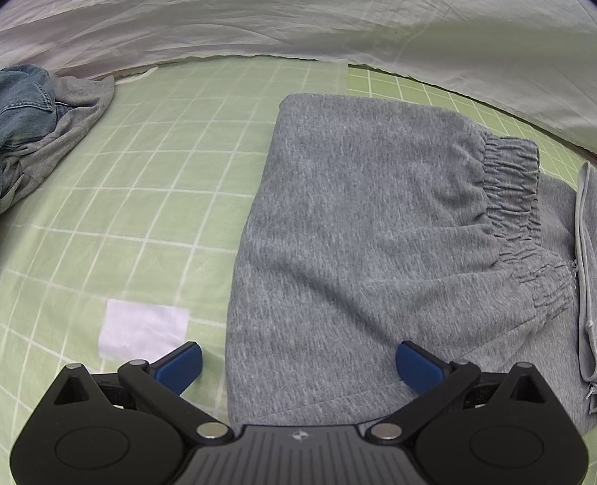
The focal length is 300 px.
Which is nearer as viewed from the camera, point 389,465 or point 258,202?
point 389,465

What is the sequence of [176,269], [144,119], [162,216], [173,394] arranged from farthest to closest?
[144,119] → [162,216] → [176,269] → [173,394]

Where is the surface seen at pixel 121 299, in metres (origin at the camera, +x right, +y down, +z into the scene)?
(-0.111, 0.033, 0.159)

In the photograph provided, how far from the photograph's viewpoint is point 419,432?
56mm

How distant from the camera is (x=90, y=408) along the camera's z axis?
54 millimetres

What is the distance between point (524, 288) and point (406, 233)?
8.7 centimetres

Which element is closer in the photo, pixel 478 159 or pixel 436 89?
pixel 478 159

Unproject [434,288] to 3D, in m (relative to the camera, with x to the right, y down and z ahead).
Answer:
(0.074, 0.024, 0.148)

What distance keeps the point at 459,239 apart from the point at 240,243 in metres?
0.133

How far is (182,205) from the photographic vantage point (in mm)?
202

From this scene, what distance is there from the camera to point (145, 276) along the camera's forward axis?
169mm

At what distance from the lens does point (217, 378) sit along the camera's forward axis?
0.445ft

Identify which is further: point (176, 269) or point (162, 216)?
point (162, 216)

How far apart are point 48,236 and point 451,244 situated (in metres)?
0.306

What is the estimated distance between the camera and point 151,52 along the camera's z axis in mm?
346

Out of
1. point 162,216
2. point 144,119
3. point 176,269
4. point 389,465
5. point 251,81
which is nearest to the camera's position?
point 389,465

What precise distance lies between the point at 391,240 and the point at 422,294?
0.127 ft

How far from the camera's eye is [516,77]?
0.296m

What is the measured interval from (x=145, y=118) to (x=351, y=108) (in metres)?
0.217

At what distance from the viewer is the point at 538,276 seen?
5.74 inches

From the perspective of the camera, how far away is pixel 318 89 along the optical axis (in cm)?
30.3

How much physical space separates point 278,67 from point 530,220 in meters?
0.331

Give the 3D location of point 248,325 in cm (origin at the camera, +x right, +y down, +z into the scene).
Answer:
(-2.4, 4.0, 13.8)
